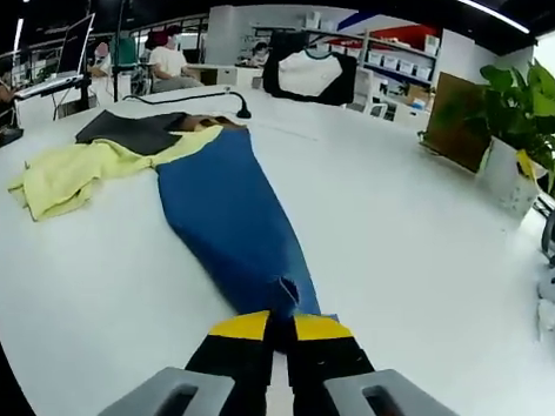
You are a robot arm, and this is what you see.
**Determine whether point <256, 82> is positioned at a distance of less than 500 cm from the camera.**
yes

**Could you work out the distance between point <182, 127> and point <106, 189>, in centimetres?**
20.8 cm

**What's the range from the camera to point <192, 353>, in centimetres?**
12.3 cm

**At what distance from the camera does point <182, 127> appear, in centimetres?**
41.1 cm

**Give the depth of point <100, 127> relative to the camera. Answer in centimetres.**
35.7 cm

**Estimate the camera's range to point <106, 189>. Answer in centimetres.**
24.8 cm

